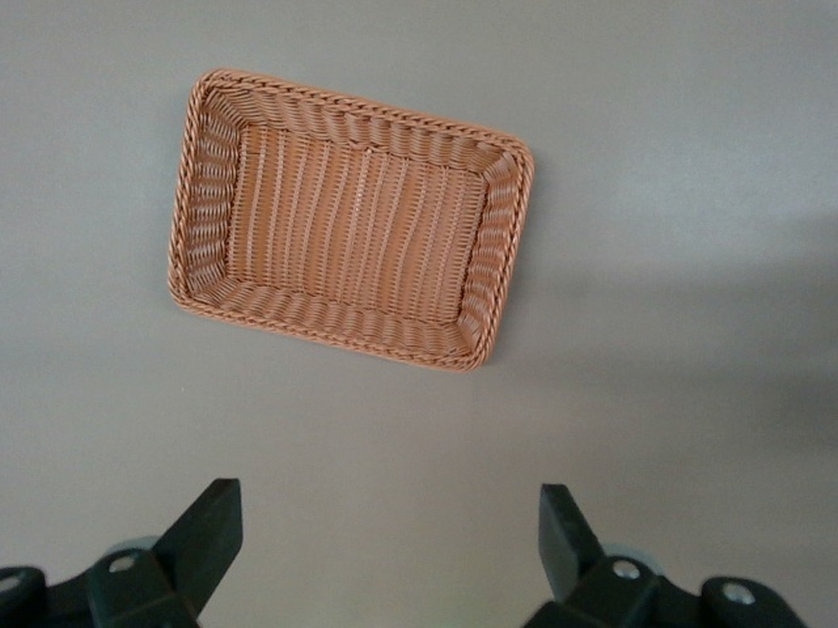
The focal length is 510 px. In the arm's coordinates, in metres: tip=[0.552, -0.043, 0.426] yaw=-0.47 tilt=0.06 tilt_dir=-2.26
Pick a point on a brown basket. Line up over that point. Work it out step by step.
Brown basket: pixel (345, 221)
Spot straight below the gripper: (418, 322)
Offset right in the image ≈ -0.079 m
Offset up in the image ≈ 0.114 m
Image right, in the arm's axes = (cos(yaw), sin(yaw)) = (cos(-0.47), sin(-0.47)) = (0.892, -0.453)
Image up, in the arm's axes = (-sin(yaw), cos(yaw)) = (0.453, 0.892)
Move = offset right × image right + offset up × image up = -0.079 × (0.892, -0.453) + 0.114 × (0.453, 0.892) = (-0.019, 0.137) m
Target = tip + move = (0.552, -0.043) + (-0.019, 0.137) = (0.533, 0.094) m
Distance to move = √((-0.019)² + 0.137²) = 0.138 m
Lined up to begin with (within 0.02 m)? 0.138 ≥ 0.02, so no
